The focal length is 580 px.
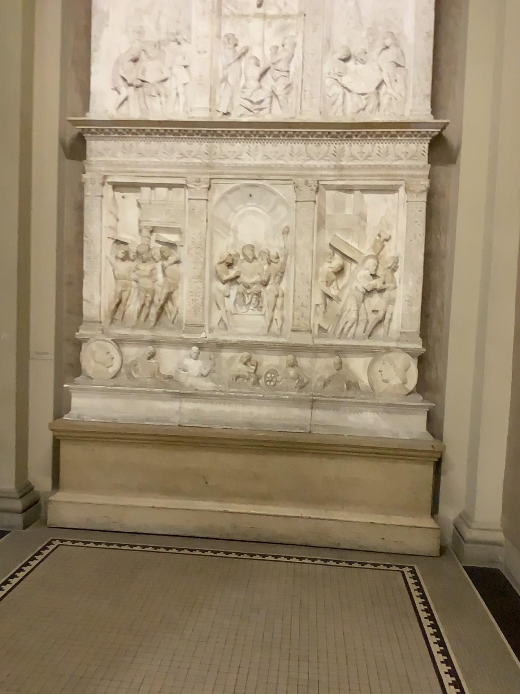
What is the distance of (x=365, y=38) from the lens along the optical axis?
399cm

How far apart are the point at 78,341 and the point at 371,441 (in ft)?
7.47

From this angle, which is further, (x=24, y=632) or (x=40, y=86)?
(x=40, y=86)

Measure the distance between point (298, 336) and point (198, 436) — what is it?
1.01m

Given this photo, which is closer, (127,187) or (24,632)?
(24,632)

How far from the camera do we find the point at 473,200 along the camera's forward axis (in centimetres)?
398

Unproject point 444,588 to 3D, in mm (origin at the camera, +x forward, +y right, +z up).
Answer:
(3426, 1086, -1442)

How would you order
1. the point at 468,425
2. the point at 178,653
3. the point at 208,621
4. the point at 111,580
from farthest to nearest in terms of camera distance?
the point at 468,425, the point at 111,580, the point at 208,621, the point at 178,653

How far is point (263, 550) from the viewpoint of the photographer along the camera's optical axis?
3867mm

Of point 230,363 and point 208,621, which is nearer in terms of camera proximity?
point 208,621

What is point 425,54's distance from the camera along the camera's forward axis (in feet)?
13.1

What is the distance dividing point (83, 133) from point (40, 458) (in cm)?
239

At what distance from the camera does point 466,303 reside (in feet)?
13.2

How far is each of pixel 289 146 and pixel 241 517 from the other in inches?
103

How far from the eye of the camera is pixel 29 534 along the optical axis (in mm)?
3961

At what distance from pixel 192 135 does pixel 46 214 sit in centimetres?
120

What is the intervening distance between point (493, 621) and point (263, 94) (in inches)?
141

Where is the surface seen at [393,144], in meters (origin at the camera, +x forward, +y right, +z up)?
(3.99, 0.91, 1.39)

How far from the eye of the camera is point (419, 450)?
399 centimetres

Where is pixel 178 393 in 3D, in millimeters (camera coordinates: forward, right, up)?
(4184, -597, -348)

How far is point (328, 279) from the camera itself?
4.11 m

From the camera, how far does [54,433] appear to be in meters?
4.20

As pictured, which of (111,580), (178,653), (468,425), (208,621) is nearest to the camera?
(178,653)
